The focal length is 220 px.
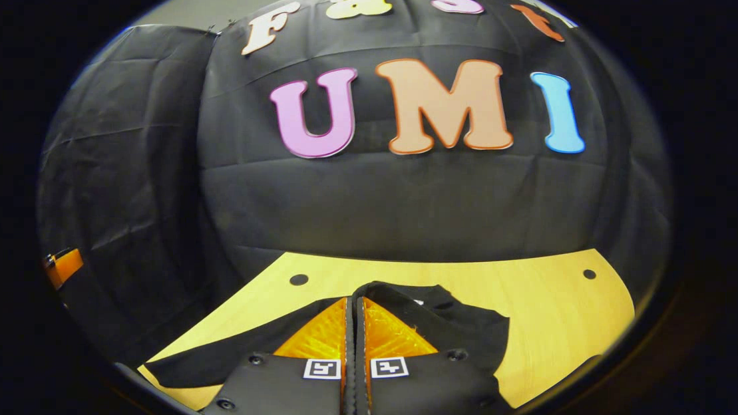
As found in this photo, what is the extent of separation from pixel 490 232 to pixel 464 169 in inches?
9.33

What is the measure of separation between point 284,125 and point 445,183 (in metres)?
0.55

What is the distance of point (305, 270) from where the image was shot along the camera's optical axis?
637 millimetres

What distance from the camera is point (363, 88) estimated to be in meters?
0.56

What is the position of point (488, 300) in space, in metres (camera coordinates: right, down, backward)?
(0.290, 0.240, -0.420)

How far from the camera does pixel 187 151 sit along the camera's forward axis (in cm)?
67.6

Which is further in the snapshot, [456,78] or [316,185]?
[316,185]

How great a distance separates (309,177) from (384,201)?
0.25 metres

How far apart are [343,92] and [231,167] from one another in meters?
0.54

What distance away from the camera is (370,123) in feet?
1.94

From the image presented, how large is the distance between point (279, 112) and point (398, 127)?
395mm

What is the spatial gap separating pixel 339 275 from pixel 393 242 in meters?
0.22

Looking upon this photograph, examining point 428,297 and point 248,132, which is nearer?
point 428,297

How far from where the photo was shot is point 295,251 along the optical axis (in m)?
0.79

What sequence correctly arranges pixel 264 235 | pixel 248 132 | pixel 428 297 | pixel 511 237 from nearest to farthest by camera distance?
pixel 428 297, pixel 511 237, pixel 248 132, pixel 264 235

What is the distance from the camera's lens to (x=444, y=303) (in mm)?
401

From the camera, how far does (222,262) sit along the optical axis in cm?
90.4

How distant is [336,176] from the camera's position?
2.186ft

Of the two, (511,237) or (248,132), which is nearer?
(511,237)

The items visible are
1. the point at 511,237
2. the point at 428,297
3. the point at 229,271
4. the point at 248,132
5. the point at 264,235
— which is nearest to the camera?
the point at 428,297

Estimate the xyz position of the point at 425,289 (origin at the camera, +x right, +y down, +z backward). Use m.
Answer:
(0.140, 0.218, -0.478)

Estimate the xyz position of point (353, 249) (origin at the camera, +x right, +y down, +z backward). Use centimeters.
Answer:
(-5.1, 16.0, -73.7)

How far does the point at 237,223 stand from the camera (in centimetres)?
81.8
